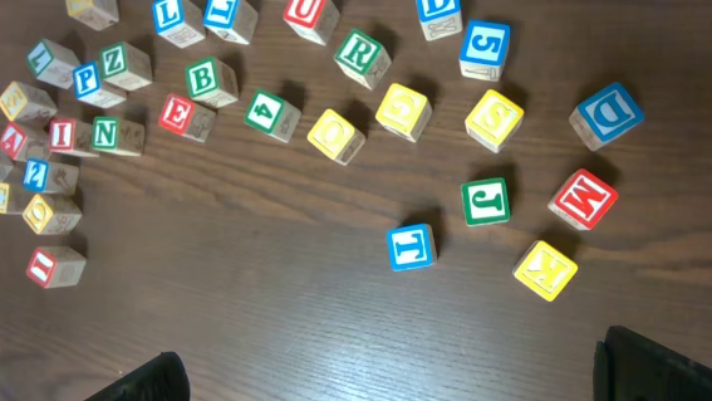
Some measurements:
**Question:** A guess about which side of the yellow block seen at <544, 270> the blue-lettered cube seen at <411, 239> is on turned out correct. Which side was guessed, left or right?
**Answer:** left

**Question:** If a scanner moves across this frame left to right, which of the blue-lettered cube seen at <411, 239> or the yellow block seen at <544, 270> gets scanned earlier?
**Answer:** the blue-lettered cube

